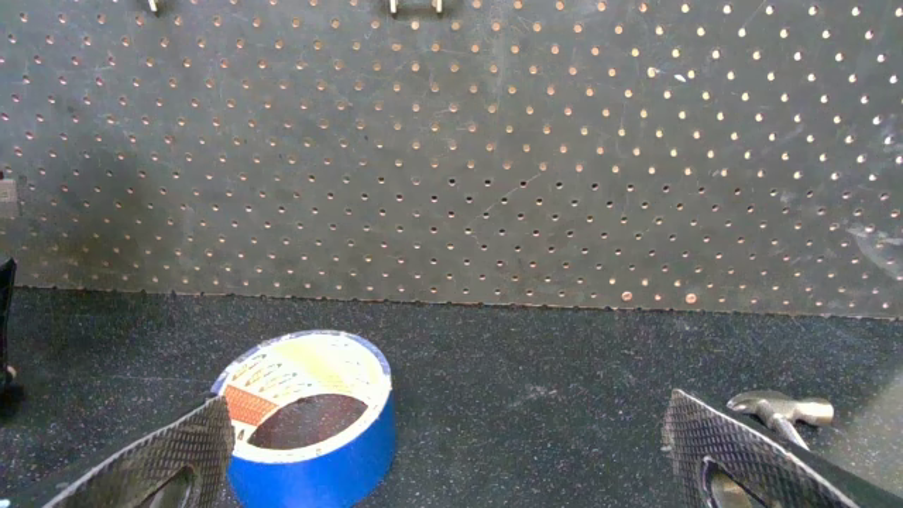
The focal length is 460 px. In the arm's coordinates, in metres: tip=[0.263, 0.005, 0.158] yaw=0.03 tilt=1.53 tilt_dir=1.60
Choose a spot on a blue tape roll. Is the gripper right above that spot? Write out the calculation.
Blue tape roll: pixel (305, 415)
Where the gripper would land: below the picture
Gap right in the picture ≈ -0.089 m
Gap up in the picture ≈ 0.124 m
Picture right, in the arm's axes = (cos(yaw), sin(yaw)) = (cos(0.03), sin(0.03)) = (1.000, 0.030)
Picture up, in the arm's axes = (-sin(yaw), cos(yaw)) = (-0.030, 1.000)
Move = gap right × picture right + gap up × picture up = -0.089 × (1.000, 0.030) + 0.124 × (-0.030, 1.000) = (-0.093, 0.121) m
Target = tip + move = (0.263, 0.005) + (-0.093, 0.121) = (0.170, 0.126) m
Length of the move = √((-0.093)² + 0.121²) = 0.153 m
Lined up (within 0.02 m)? 0.153 ≥ 0.02, so no
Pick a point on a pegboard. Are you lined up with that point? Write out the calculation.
Pegboard: pixel (493, 155)
Where the gripper would land: below the picture
Gap right in the picture ≈ 0.025 m
Gap up in the picture ≈ 0.249 m
Picture right, in the arm's axes = (cos(yaw), sin(yaw)) = (cos(0.03), sin(0.03)) = (1.000, 0.030)
Picture up, in the arm's axes = (-sin(yaw), cos(yaw)) = (-0.030, 1.000)
Move = gap right × picture right + gap up × picture up = 0.025 × (1.000, 0.030) + 0.249 × (-0.030, 1.000) = (0.018, 0.250) m
Target = tip + move = (0.263, 0.005) + (0.018, 0.250) = (0.281, 0.255) m
Length of the move = √(0.018² + 0.250²) = 0.251 m
Lined up (within 0.02 m)? 0.251 ≥ 0.02, so no
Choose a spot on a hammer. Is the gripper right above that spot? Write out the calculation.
Hammer: pixel (783, 409)
Where the gripper would land: below the picture
Gap right in the picture ≈ 0.204 m
Gap up in the picture ≈ 0.129 m
Picture right, in the arm's axes = (cos(yaw), sin(yaw)) = (cos(0.03), sin(0.03)) = (1.000, 0.030)
Picture up, in the arm's axes = (-sin(yaw), cos(yaw)) = (-0.030, 1.000)
Move = gap right × picture right + gap up × picture up = 0.204 × (1.000, 0.030) + 0.129 × (-0.030, 1.000) = (0.200, 0.135) m
Target = tip + move = (0.263, 0.005) + (0.200, 0.135) = (0.463, 0.140) m
Length of the move = √(0.200² + 0.135²) = 0.241 m
Lined up (within 0.02 m)? 0.241 ≥ 0.02, so no
